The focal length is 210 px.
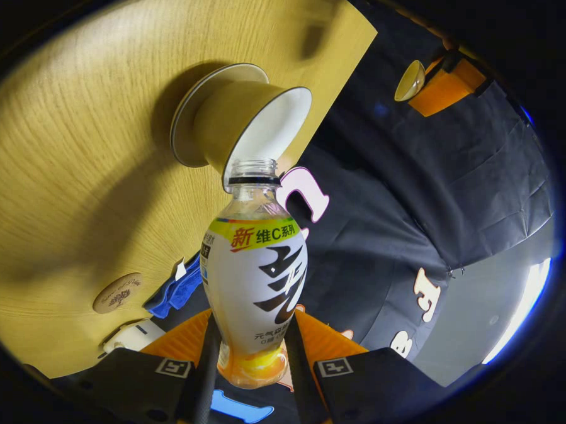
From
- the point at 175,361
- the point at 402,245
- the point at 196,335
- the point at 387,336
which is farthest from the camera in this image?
the point at 402,245

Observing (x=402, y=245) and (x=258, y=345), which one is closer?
(x=258, y=345)

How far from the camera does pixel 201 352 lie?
2.74 inches

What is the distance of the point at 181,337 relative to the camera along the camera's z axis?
0.261 ft

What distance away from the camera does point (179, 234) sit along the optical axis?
25.1 cm

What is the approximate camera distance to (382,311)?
709 millimetres

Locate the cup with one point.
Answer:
(254,130)

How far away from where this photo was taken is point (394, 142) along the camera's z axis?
32.50 inches

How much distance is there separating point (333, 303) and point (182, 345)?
2.501ft

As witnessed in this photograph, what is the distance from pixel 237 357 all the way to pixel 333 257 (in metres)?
0.730

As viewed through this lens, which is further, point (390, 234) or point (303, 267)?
point (390, 234)

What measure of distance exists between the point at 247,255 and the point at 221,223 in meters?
0.023

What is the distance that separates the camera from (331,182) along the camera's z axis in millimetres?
883

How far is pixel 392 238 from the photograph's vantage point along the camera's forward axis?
2.751 ft

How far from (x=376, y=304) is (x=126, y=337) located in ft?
2.925

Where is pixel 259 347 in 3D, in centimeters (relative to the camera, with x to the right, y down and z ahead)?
(-1.1, 9.1, 9.3)

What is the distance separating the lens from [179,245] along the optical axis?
27.5 centimetres

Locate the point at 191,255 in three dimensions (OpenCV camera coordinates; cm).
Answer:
(-18.9, 10.4, 37.9)
